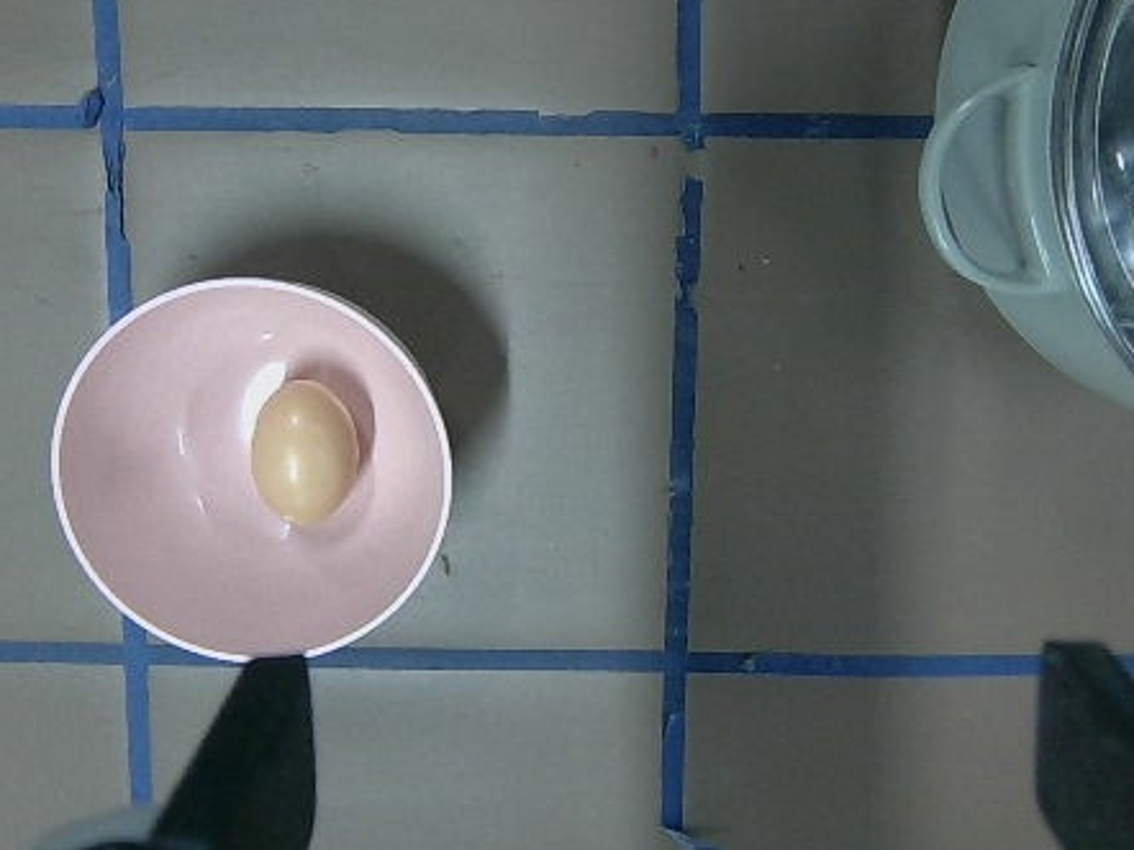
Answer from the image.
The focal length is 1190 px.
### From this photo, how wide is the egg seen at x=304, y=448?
It measures about 41 mm.

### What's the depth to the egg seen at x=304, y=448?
I'd estimate 472 mm.

